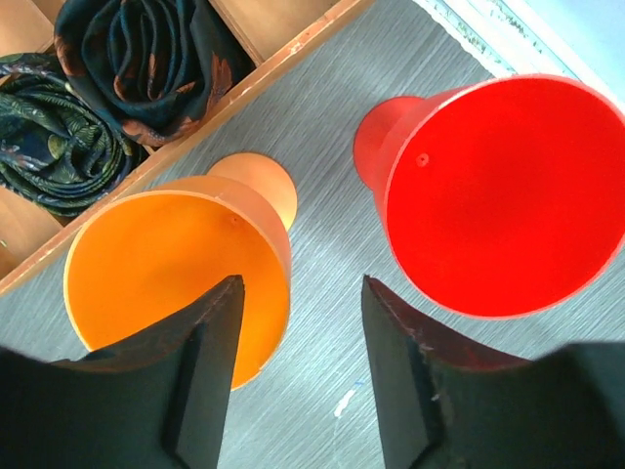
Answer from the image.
[request] Given the spot at pixel (289, 194) and the spot at pixel (166, 234), return the one closer to the camera. Answer in a sentence.
[reply] It looks like the spot at pixel (166, 234) is nearer.
[request] Tell me the distance from the viewpoint to the spot at pixel (429, 34). Tell me briefly.
[reply] Roughly 25.7 cm.
[request] The spot at pixel (485, 41) or the spot at pixel (399, 381): which one is nearer the camera? Answer in a sentence.
[reply] Pretty sure it's the spot at pixel (399, 381).
[request] Distance of the spot at pixel (485, 41) relative to the spot at pixel (179, 34)? Tell me briefly.
[reply] Estimated: 19.9 cm.
